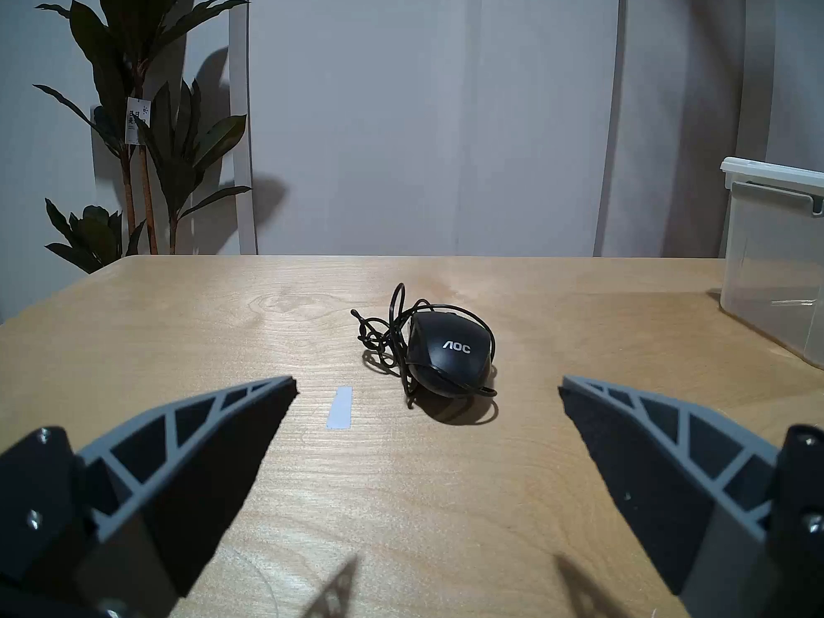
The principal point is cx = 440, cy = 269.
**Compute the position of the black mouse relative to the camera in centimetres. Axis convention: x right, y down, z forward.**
(0.8, 4.9, 24.3)

